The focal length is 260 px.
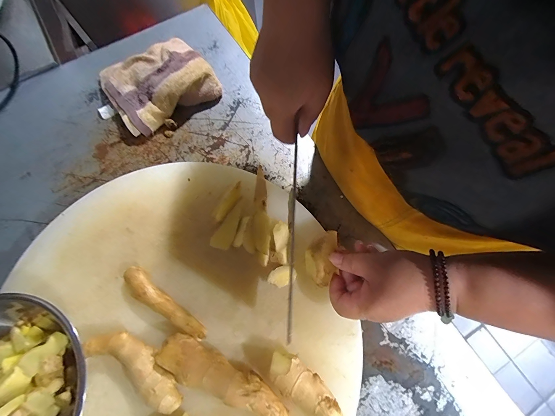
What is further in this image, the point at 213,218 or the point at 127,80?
the point at 127,80

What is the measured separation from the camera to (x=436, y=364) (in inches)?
12.52

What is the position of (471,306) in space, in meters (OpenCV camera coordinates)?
(0.154, 0.079, 0.209)

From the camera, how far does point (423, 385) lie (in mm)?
310

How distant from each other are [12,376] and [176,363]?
0.531ft

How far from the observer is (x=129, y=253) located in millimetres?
324

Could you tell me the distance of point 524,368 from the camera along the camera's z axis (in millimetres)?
975

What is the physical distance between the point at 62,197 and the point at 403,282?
0.477 m

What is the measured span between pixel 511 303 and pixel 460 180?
0.367 feet

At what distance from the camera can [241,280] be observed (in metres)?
0.307

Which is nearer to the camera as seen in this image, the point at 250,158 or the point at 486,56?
the point at 486,56

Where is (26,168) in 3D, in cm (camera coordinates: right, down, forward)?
(-40.2, -6.3, 42.3)

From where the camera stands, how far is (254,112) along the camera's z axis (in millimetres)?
449

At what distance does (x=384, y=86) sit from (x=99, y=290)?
36.1 cm

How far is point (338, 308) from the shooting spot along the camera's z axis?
0.269 metres

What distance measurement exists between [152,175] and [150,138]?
108 millimetres

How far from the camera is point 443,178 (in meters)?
0.168

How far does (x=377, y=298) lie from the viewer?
23.8 centimetres

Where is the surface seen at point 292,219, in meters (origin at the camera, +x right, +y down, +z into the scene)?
(0.017, 0.013, 0.300)

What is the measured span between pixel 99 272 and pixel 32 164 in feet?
0.846

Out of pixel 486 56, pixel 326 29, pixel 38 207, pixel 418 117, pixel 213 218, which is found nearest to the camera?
pixel 486 56

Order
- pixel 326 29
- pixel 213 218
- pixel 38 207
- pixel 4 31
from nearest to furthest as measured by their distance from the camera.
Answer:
pixel 326 29, pixel 213 218, pixel 38 207, pixel 4 31

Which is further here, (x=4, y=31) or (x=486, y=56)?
(x=4, y=31)
